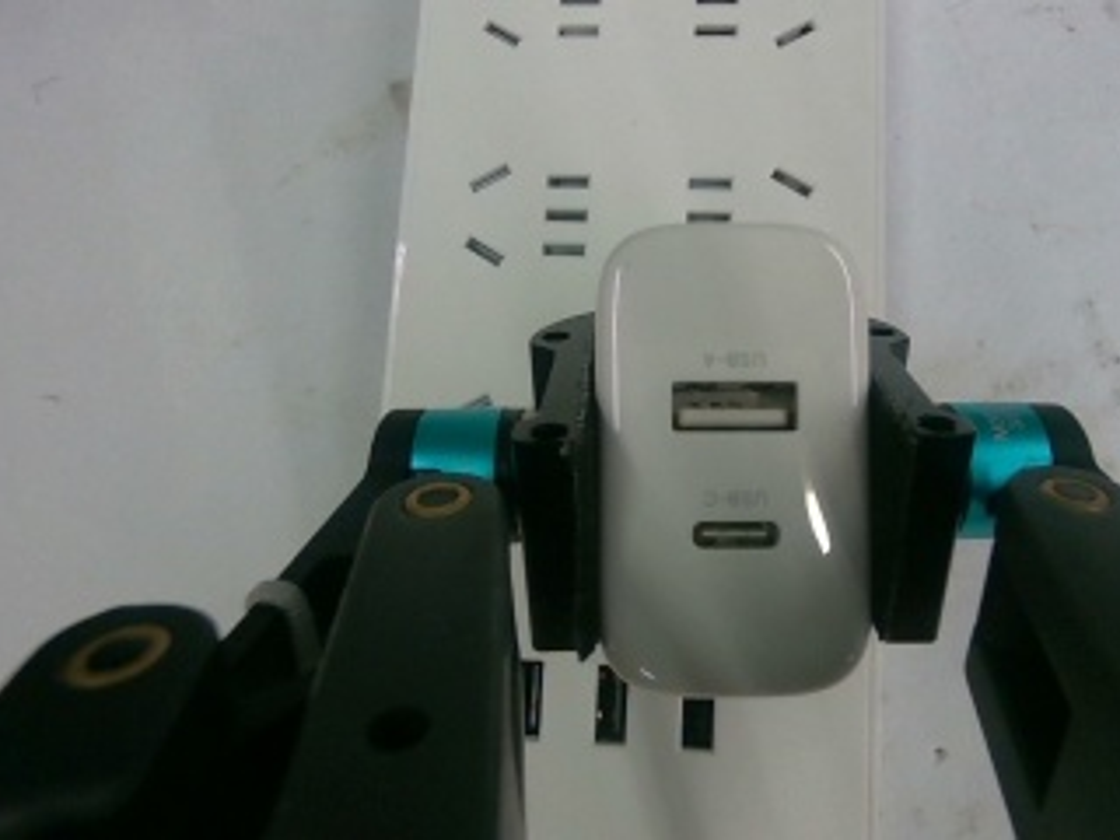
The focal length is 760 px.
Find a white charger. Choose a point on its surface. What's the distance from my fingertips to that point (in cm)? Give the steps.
Where the fingertips would meet: pixel (710, 463), depth: about 11.2 cm
White charger: pixel (729, 323), depth: about 9.1 cm
Ahead = object depth - fingertip depth = 9.1 - 11.2 = -2.1 cm
Right of the fingertips: about 0.1 cm
Down from the fingertips: about -1.8 cm
Distance = sqrt(ahead^2 + right^2 + down^2) = sqrt((-2.1)^2 + 0.1^2 + (-1.8)^2) = 2.8 cm
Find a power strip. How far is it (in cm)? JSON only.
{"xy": [617, 117], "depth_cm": 13.7}
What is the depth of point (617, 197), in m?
0.135
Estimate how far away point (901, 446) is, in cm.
8.3
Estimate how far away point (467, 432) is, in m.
0.089
